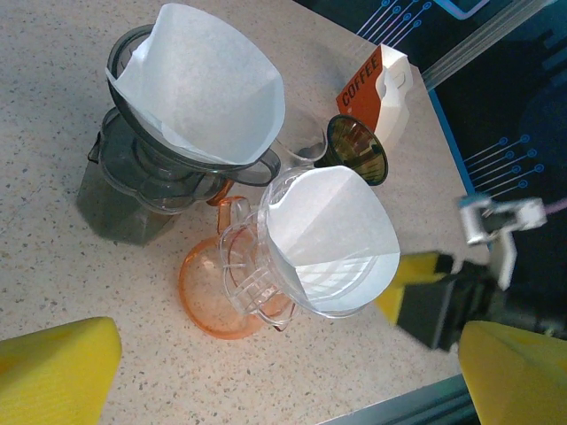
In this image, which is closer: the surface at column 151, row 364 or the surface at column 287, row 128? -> The surface at column 151, row 364.
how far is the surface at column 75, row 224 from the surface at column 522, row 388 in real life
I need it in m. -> 0.328 metres.
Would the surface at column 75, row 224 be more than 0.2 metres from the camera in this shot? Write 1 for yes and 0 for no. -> 1
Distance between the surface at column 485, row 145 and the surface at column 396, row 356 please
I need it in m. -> 0.603 metres.
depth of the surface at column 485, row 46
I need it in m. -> 0.815 metres.
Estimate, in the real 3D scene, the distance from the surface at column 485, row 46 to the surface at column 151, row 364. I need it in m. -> 0.951 metres.
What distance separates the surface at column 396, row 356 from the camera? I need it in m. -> 0.455 metres.
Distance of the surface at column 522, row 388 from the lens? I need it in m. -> 0.069 metres.
